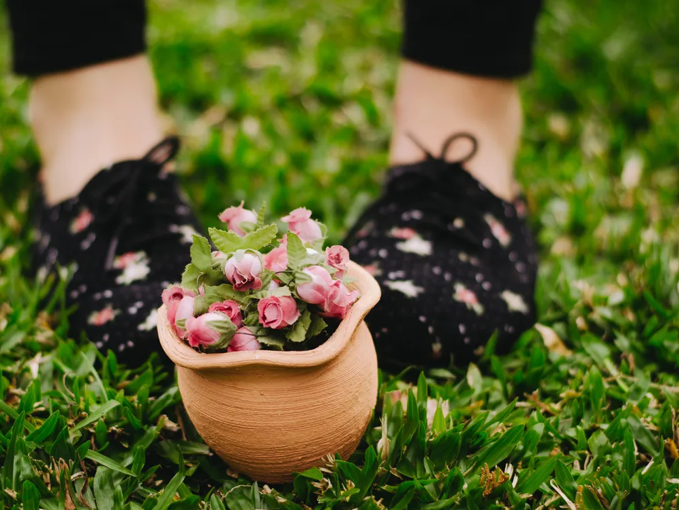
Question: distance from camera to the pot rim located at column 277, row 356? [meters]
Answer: 0.463m

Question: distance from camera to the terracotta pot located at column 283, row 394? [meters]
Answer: 0.479m

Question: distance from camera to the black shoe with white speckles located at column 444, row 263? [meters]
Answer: 0.599m

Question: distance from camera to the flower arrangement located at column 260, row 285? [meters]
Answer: 0.475m

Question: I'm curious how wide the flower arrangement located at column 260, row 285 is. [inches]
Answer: 3.5in

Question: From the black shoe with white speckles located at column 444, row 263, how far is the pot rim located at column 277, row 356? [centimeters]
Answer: 17.4cm

